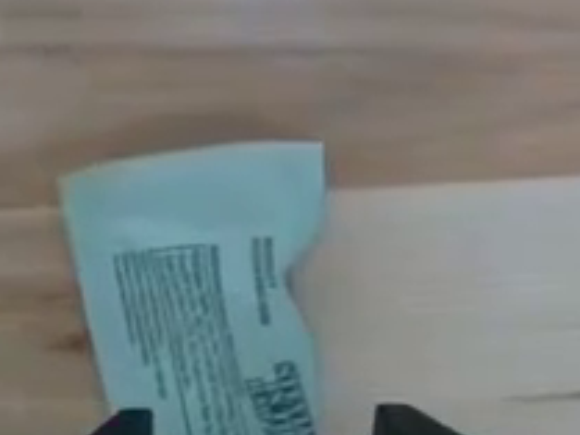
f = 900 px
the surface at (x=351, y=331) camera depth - 0.12 m
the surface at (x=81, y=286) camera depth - 0.11 m
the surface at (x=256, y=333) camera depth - 0.12 m
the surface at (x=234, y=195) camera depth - 0.11 m
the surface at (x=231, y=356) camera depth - 0.12 m
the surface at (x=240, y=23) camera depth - 0.11 m
